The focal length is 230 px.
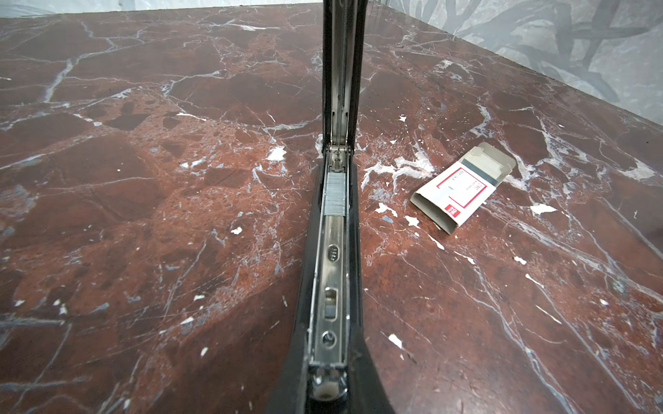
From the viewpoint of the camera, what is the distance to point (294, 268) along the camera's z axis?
143mm

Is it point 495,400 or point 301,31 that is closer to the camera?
point 495,400

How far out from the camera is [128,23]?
318 millimetres

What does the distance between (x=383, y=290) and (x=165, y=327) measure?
118 mm

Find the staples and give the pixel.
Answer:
(335, 193)

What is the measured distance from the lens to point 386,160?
0.22 m

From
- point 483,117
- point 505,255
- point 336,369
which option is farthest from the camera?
point 483,117

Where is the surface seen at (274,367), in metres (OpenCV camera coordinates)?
(-0.027, 0.073, 0.111)

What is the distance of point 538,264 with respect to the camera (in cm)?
17.2

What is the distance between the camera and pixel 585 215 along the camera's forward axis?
0.21 meters

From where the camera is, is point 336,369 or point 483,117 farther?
point 483,117

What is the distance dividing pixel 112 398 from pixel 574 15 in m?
0.76

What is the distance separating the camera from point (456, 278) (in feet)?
0.51

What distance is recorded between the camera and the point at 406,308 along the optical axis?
138 millimetres

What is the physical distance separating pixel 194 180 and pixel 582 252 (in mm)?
308

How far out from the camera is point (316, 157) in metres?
0.21

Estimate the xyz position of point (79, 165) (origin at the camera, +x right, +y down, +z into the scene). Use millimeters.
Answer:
(-179, -27, 166)

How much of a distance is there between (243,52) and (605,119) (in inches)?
21.92
